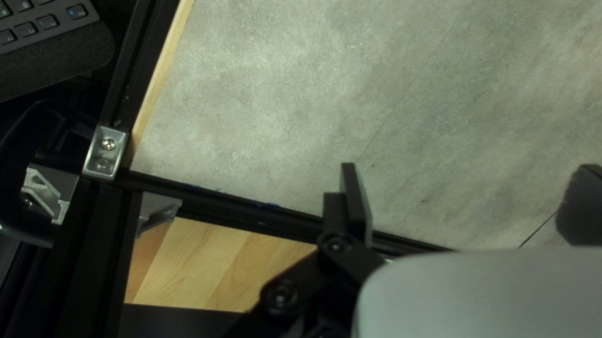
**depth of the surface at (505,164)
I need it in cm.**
Depth: 37.8cm.

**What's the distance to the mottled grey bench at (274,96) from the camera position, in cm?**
Looks like 26.7cm.

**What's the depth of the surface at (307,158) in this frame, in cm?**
About 30.9cm.

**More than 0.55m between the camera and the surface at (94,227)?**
no

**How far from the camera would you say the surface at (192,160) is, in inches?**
About 11.1in.

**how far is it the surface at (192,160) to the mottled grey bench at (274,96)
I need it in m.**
About 0.080m apart.

